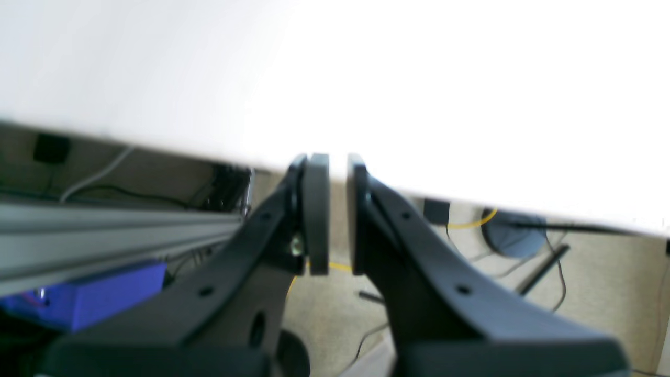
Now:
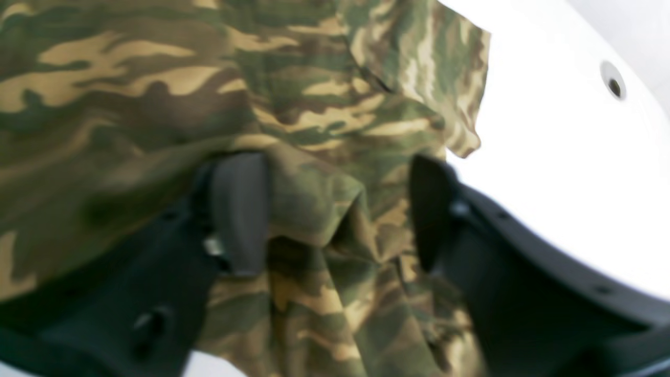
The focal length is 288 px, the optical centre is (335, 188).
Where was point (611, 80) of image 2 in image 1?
out of view
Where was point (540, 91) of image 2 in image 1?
out of view
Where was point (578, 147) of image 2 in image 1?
out of view
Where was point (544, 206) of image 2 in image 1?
out of view
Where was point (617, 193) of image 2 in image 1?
out of view
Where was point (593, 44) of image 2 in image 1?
out of view
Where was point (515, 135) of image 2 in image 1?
out of view
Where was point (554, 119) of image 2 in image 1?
out of view
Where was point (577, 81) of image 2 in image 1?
out of view
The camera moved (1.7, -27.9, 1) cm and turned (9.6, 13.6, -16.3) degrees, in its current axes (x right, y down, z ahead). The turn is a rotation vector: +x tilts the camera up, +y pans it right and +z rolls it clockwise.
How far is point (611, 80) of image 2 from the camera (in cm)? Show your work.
In image 1: out of view, so can't triangulate
Depth by eye ~ 42.3 cm
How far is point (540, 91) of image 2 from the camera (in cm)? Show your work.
In image 1: out of view, so can't triangulate
Depth by eye ~ 34.9 cm
